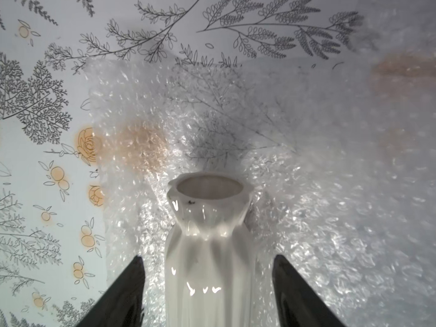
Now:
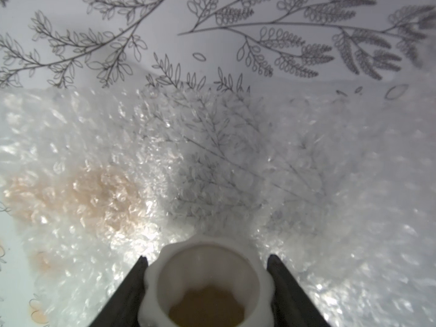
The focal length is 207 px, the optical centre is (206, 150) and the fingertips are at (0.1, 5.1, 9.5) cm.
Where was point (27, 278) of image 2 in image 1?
[82, 207]
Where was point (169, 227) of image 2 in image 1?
[185, 165]
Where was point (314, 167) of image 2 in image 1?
[285, 119]
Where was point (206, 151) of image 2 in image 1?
[212, 109]
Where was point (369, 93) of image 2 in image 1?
[320, 68]
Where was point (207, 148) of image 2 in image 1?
[213, 107]
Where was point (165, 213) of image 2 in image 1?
[183, 155]
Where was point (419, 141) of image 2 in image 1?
[355, 98]
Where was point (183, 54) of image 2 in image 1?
[199, 44]
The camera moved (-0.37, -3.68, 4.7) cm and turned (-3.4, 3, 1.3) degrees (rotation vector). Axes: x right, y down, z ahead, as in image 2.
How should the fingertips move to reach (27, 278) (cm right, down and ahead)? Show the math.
Match in image 1: (82, 207)
Lens distortion: small
Corrected for the turn = (82, 207) rotated by (3.4, -3, -1.3) degrees = (70, 199)
Disparity in y = 199 - 278 = -79 px
Pixels from centre = 199 - 150 = 49 px
Depth = (focal length * move down - pixels from centre * move ahead) / disparity = (207 * (-3.68) - 49 * 4.7) / (-79) = (-761.76 - 230.3) / (-79) = -992.06 / (-79) = 12.6 cm
Right of the camera: about -11.0 cm
Down from the camera: about 7.3 cm
Offset = (right, down, depth) - fingertips = (-11.0, 7.3, 12.6) - (0.1, 5.1, 9.5) = (-11.1, 2.2, 3.1) cm
Is that point where the fingertips would close? no
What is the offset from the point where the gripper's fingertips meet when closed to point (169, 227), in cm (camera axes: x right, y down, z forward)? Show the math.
Match in image 1: (185, 165)
Lens distortion: small
Corrected for the turn = (185, 165) rotated by (3.4, -3, -1.3) degrees = (174, 153)
Disparity in y = 153 - 227 = -74 px
Pixels from centre = 153 - 150 = 3 px
Depth = (focal length * move down - pixels from centre * move ahead) / disparity = (207 * (-3.68) - 3 * 4.7) / (-74) = (-761.76 - 14.1) / (-74) = -775.86 / (-74) = 10.5 cm
Right of the camera: about -1.9 cm
Down from the camera: about 3.7 cm
Offset = (right, down, depth) - fingertips = (-1.9, 3.7, 10.5) - (0.1, 5.1, 9.5) = (-2.0, -1.4, 1.0) cm
Is that point where the fingertips would close? maybe
